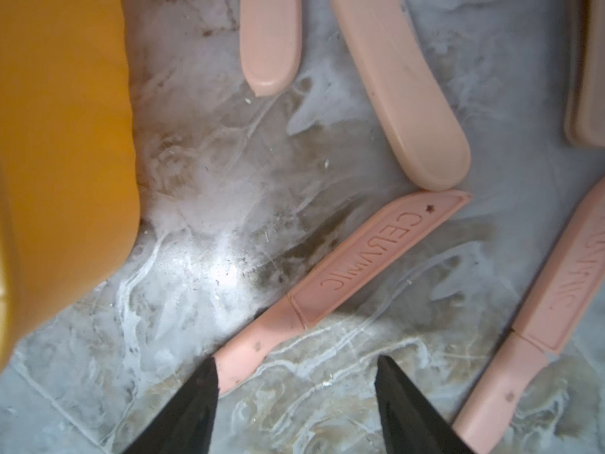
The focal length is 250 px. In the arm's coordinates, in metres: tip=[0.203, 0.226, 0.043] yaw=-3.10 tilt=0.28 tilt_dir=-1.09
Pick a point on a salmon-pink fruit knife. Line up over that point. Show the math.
Salmon-pink fruit knife: pixel (582, 244)
Going straight down, the gripper lands at: (306, 331)
Offset right in the image ≈ 0.109 m
Offset up in the image ≈ 0.043 m
Image right, in the arm's axes = (cos(yaw), sin(yaw)) = (cos(-3.10), sin(-3.10)) = (-0.999, -0.042)
Image up, in the arm's axes = (-sin(yaw), cos(yaw)) = (0.042, -0.999)
Move = offset right × image right + offset up × image up = 0.109 × (-0.999, -0.042) + 0.043 × (0.042, -0.999) = (-0.107, -0.048) m
New position = tip + move = (0.203, 0.226) + (-0.107, -0.048) = (0.096, 0.178) m
Distance to move = √((-0.107)² + (-0.048)²) = 0.117 m
Lined up already (within 0.02 m)? 0.117 ≥ 0.02, so no
